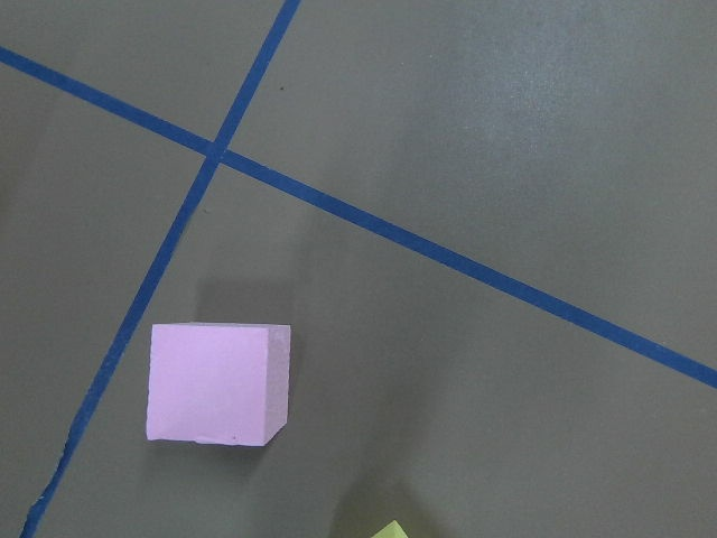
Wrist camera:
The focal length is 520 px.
(1) Please tell me the depth of the point at [283, 427] as seen from the camera. (in cm) Reply in plain English.
Solution: Looking through the camera, the point at [283, 427] is about 32.5 centimeters away.
(2) How long would a straight line from the point at [108, 284] to the point at [283, 427] be? (in cm) Reply in plain English.
Solution: A string stretched from the point at [108, 284] to the point at [283, 427] would measure 14.8 centimeters.
(3) Could you estimate how far the point at [253, 186] is from the camera? (in cm) Reply in plain English.
Solution: The distance from the camera to the point at [253, 186] comes out to 33.9 centimeters.
(4) camera to the point at [108, 284] distance pls
(in cm) Reply in plain English.
Solution: The range from the camera to the point at [108, 284] is 33.8 centimeters.
(5) Is the point at [168, 331] nearer the camera than the point at [286, 203] is? (yes/no)
Solution: yes
(6) is the camera less than 20 centimeters away from the point at [713, 472]
(yes/no)
Solution: no
(7) How far back from the lens is the point at [300, 113]? (in cm) Reply in plain English.
Solution: Looking through the camera, the point at [300, 113] is about 34.2 centimeters away.
